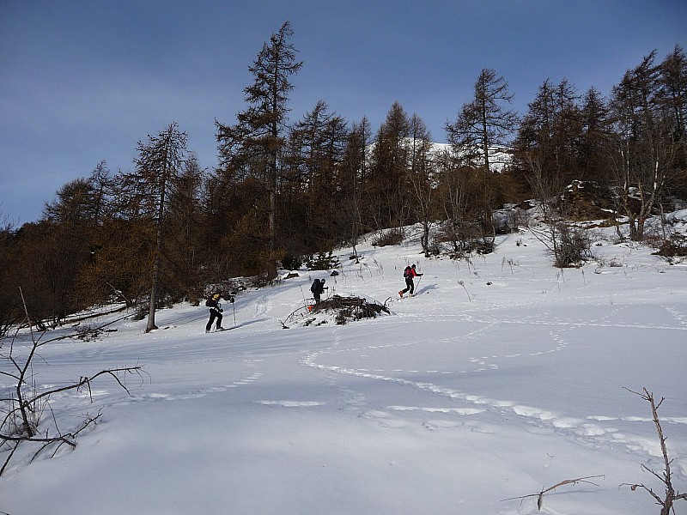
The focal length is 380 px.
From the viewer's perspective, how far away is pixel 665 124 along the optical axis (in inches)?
893

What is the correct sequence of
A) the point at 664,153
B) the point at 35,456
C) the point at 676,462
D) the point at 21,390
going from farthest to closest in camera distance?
the point at 664,153, the point at 21,390, the point at 35,456, the point at 676,462

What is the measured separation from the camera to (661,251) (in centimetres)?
1778

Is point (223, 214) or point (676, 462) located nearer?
point (676, 462)

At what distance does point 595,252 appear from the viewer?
20094 mm

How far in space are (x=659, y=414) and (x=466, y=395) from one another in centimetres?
142

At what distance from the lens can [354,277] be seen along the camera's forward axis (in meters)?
21.5

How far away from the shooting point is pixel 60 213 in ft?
101

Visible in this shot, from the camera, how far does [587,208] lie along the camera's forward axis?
27484mm

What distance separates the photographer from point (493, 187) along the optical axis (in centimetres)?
2855

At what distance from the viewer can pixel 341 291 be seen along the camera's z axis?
18047 millimetres

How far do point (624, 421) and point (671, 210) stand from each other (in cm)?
3111

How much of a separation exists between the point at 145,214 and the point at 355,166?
20.7m

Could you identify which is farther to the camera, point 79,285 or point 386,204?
point 386,204

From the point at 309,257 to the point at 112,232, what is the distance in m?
13.3

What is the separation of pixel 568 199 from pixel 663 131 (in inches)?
259

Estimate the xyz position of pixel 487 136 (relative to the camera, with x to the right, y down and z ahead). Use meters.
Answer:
(11.13, -9.40, 29.77)

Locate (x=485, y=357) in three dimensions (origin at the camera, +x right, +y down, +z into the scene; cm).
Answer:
(215, 151, 581)

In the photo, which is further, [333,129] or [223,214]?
[333,129]

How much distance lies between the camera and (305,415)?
2.93 metres

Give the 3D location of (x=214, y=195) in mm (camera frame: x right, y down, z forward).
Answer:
(-9301, -4481, 27688)

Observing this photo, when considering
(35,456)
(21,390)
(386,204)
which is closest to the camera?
(35,456)

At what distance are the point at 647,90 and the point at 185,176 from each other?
32.1 meters
